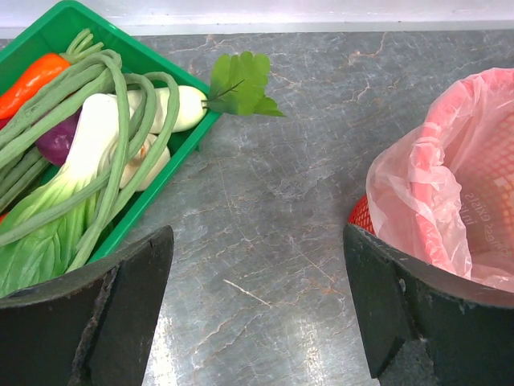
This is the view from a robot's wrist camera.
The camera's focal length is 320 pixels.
<question>Which sideways direction is away from the pink bag seen at [439, 188] for the gripper, left or right?</question>
<answer>left</answer>
<question>compared to the pink bag seen at [439, 188], is the green tray seen at [50, 34] farther from or closer to the camera?</question>
<answer>farther</answer>
<question>Quick check: is the green tray seen at [50, 34] left or right of the hand in the frame?</question>
<answer>left</answer>
<question>Toward the green tray seen at [50, 34] in the image: is the pink bag seen at [439, 188] moved up or down?</question>
<answer>up</answer>
